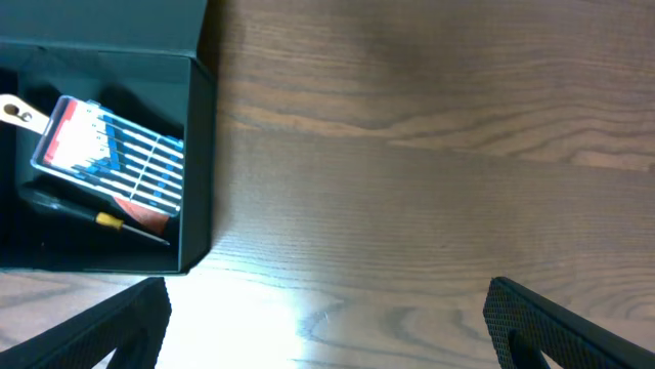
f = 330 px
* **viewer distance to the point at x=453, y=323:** 37.9 cm
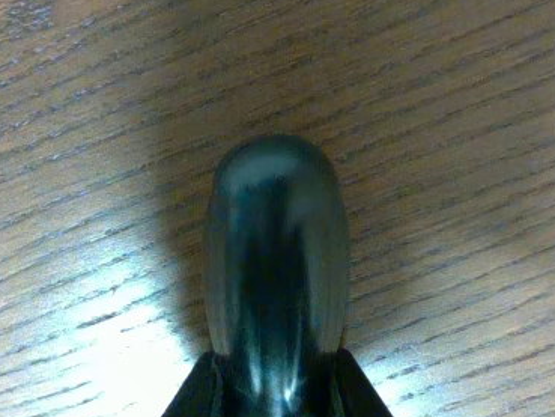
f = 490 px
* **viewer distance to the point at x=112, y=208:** 8.7 cm
